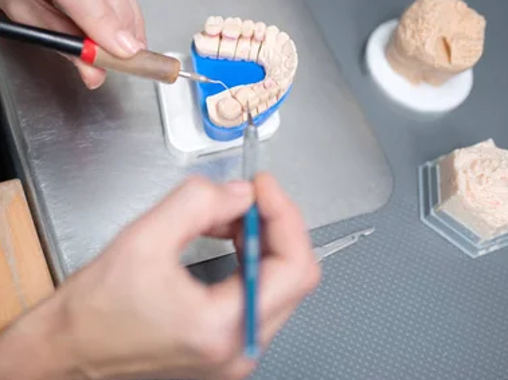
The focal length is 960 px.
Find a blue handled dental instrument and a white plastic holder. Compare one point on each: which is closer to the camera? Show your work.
Blue handled dental instrument: at (250, 241), depth ~ 40.4 cm
White plastic holder: at (191, 120), depth ~ 52.5 cm
Depths: 40.4 < 52.5
Answer: blue handled dental instrument
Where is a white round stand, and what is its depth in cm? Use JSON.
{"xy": [407, 89], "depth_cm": 58.5}
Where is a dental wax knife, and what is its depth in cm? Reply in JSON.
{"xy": [69, 46], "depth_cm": 47.9}
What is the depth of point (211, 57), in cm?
51.5
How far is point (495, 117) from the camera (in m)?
0.584
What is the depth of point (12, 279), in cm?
50.2
